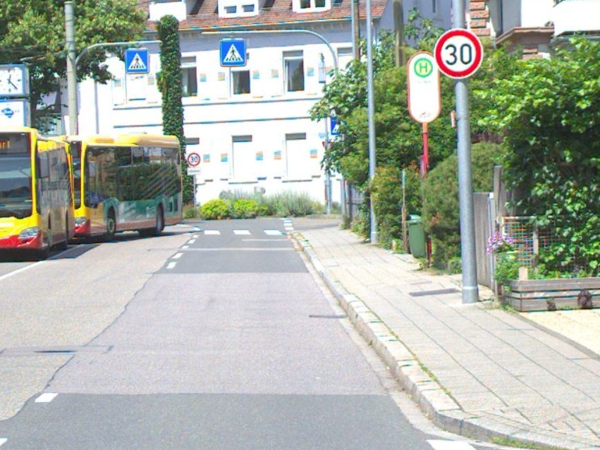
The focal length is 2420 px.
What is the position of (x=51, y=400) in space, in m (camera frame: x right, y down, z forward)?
(-1.89, 1.32, 18.35)

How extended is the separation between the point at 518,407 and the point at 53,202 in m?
37.9

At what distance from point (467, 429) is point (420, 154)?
40.2m

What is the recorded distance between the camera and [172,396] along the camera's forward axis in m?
19.0

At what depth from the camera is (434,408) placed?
1812 cm

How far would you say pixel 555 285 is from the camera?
89.4 feet

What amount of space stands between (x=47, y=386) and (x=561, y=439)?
6.35 metres

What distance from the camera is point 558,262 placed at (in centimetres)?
2835

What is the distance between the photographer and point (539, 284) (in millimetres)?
27025

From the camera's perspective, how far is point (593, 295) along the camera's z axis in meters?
27.2

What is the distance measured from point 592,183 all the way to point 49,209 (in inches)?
1076

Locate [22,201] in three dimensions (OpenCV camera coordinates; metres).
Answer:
(-6.21, -0.52, 53.95)

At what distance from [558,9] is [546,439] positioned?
45.8m

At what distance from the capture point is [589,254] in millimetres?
28359

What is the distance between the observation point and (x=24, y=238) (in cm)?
5388

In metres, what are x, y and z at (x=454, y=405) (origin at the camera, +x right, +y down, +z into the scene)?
(1.09, 1.27, 17.03)

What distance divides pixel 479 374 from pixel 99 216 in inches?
1910

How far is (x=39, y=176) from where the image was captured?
179 ft
